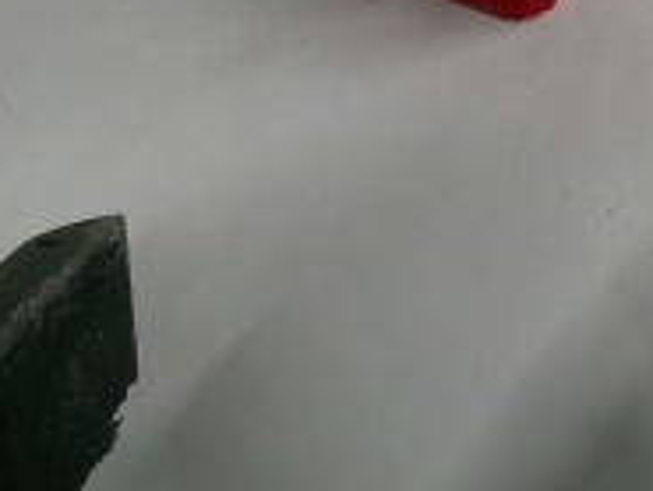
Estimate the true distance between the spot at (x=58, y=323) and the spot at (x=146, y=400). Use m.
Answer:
Roughly 0.042 meters in a straight line.
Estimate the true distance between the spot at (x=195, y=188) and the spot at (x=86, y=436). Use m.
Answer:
Roughly 0.057 meters in a straight line.
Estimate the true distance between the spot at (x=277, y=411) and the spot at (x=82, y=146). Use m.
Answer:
Roughly 0.060 meters in a straight line.
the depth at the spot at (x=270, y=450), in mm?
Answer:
The spot at (x=270, y=450) sits about 112 millimeters away.
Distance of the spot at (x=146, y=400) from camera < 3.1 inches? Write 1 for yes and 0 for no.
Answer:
0
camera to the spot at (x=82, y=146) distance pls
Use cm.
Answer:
That's 13.7 centimeters.
